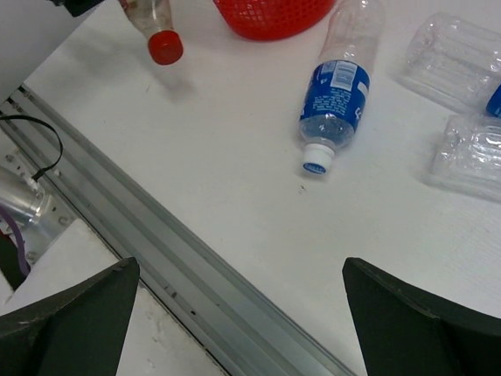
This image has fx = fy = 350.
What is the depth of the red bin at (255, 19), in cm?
48.3
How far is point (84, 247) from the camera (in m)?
0.428
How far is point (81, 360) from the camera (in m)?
0.100
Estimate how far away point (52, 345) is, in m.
0.085
